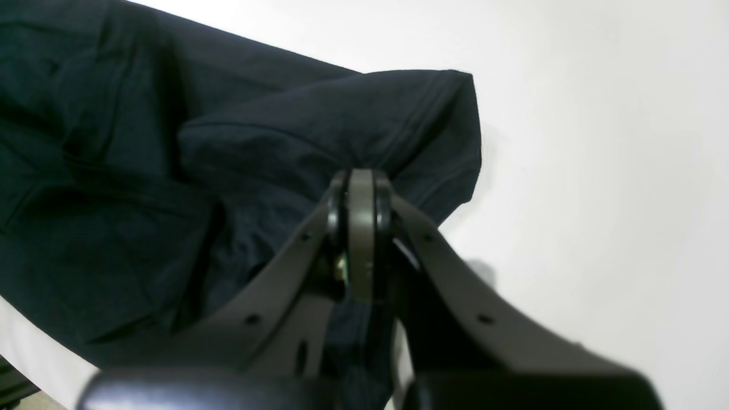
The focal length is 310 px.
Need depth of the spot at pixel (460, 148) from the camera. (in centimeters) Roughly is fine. 18cm
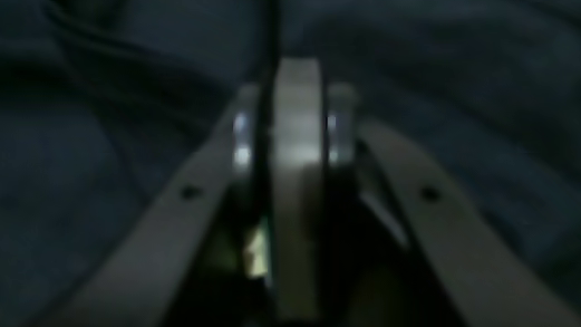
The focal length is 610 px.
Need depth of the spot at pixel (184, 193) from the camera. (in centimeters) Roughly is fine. 9cm
